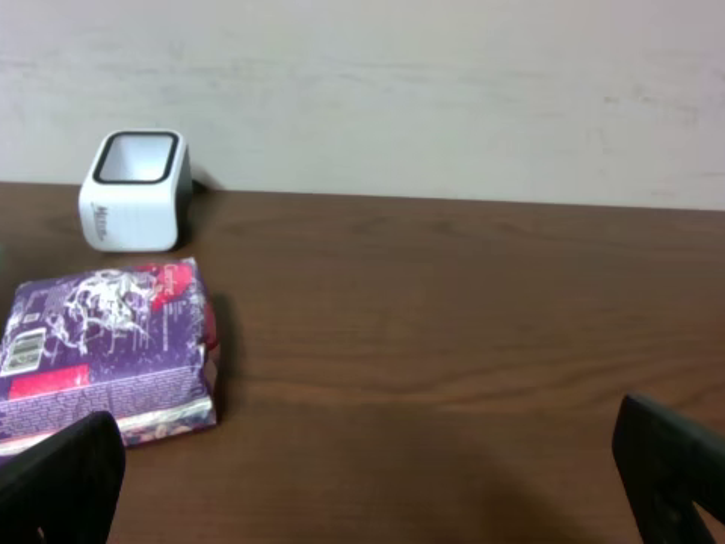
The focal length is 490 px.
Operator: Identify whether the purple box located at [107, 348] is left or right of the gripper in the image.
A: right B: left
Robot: B
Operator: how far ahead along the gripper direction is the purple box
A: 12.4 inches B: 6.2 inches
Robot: B
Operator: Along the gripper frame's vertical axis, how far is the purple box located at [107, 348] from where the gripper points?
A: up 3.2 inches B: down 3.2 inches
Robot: B
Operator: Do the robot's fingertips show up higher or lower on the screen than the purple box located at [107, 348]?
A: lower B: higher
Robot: A
